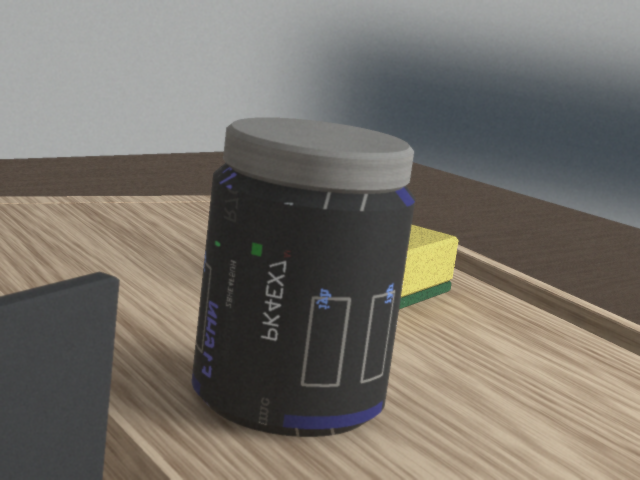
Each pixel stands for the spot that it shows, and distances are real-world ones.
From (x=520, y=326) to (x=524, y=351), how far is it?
0.041m

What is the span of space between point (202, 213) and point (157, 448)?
0.364 metres

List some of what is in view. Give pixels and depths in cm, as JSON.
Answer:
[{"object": "jar", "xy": [303, 275], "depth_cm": 41.6}]

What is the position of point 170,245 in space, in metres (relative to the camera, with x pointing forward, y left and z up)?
(0.679, 0.087, -0.003)

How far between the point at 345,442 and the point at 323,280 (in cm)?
6.6

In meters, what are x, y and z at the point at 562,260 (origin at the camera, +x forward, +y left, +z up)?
(4.829, -1.002, -0.085)

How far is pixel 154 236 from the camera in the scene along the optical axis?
0.694 meters

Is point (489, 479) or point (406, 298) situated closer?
point (489, 479)

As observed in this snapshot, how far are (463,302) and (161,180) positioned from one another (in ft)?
15.760

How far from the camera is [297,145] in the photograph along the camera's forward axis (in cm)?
41.2

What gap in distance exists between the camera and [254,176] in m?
0.420

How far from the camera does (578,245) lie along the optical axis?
513.8 centimetres

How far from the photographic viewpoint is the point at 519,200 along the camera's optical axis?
19.611 ft

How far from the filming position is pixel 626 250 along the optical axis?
516.1 centimetres

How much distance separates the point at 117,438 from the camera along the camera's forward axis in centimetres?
43.0

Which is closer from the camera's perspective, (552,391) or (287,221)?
(287,221)

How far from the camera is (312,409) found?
43.0 cm

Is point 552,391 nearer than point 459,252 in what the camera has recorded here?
Yes
